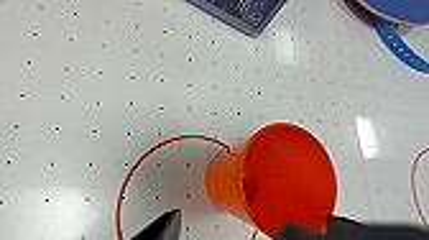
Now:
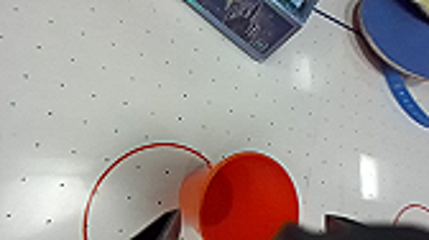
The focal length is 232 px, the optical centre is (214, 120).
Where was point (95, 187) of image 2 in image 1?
[121, 194]
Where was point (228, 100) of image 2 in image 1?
[232, 82]
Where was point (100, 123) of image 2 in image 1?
[111, 129]
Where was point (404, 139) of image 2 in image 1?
[406, 87]
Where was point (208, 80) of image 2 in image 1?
[208, 65]
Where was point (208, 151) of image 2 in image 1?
[224, 137]
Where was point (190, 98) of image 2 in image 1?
[195, 86]
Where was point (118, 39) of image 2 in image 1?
[108, 39]
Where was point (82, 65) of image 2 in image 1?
[78, 73]
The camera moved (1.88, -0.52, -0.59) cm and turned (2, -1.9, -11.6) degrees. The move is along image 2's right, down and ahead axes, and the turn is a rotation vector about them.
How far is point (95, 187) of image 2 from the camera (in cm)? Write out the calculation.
In image 1: (121, 194)
Lens distortion: small
With the camera's turn undone = (121, 194) rotated by (-2, 1.9, 11.6) degrees = (115, 182)
Parallax in x = 115 - 95 = 20 px
Pixels from centre = 115 - 214 = -99 px
Depth = (focal length * move right - pixels from centre * move ahead) / parallax = (232 * 1.88 - (-99) * (-0.59)) / 20 = (436.16 - 58.41) / 20 = 377.75 / 20 = 18.9 cm
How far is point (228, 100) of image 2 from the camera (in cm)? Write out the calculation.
In image 1: (232, 82)
Lens distortion: small
With the camera's turn undone = (232, 82) rotated by (-2, 1.9, 11.6) degrees = (246, 95)
Parallax in x = 246 - 228 = 18 px
Pixels from centre = 246 - 214 = 32 px
Depth = (focal length * move right - pixels from centre * move ahead) / parallax = (232 * 1.88 - 32 * (-0.59)) / 18 = (436.16 - (-18.88)) / 18 = 455.04 / 18 = 25.3 cm
